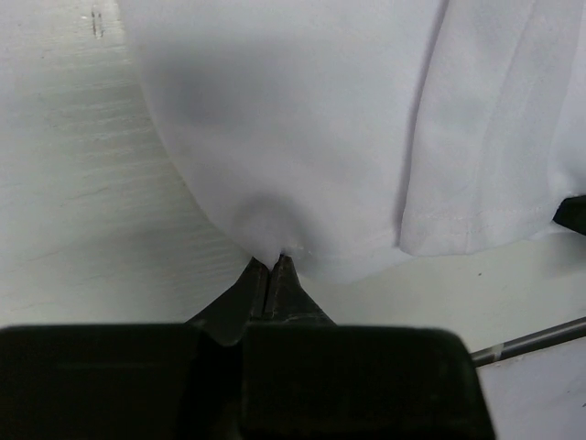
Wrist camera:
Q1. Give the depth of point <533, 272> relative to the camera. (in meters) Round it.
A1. Looks like 0.21 metres.

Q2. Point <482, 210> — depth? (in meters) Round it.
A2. 0.15 metres from the camera.

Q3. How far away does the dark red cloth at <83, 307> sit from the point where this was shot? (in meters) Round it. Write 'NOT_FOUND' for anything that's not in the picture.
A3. NOT_FOUND

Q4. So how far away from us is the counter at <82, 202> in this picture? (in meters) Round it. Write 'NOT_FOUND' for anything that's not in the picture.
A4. About 0.12 metres from the camera.

